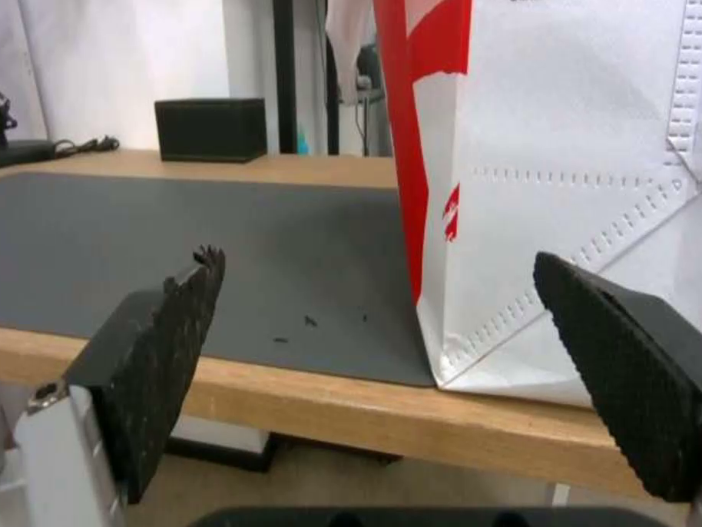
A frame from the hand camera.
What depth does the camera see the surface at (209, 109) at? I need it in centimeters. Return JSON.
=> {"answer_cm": 77.3}
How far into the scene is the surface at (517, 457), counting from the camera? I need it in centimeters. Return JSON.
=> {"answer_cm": 22.0}
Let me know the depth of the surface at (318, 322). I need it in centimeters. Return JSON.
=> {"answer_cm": 30.1}
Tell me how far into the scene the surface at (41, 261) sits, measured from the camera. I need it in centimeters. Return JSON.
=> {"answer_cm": 40.3}
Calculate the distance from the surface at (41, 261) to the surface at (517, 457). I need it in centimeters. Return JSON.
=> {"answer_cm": 48.0}
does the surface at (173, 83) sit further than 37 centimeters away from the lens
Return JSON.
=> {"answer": true}
